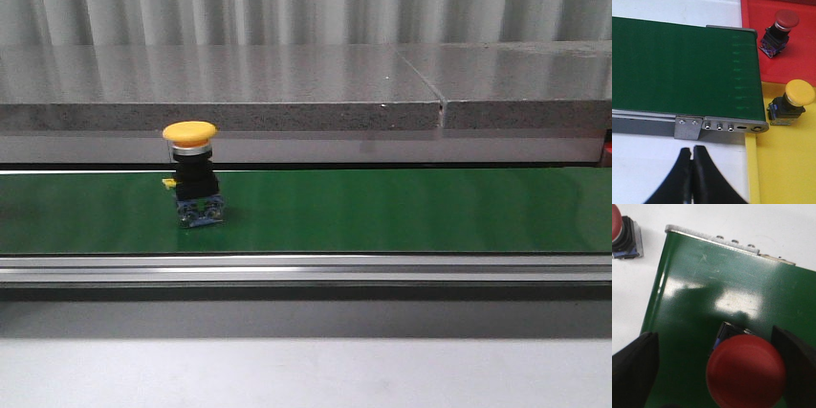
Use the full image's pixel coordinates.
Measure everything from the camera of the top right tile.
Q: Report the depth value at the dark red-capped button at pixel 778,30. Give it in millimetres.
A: The camera is 396 millimetres from the dark red-capped button at pixel 778,30.
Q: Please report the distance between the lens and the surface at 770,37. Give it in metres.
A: 0.418 metres, roughly.
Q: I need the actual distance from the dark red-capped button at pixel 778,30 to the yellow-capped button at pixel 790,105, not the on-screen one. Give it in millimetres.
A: approx 138 millimetres
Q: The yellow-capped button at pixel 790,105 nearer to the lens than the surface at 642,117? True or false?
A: False
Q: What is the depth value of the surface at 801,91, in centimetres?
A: Roughly 31.8 centimetres from the viewpoint.
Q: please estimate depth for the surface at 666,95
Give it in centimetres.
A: The surface at 666,95 sits about 28.9 centimetres away.
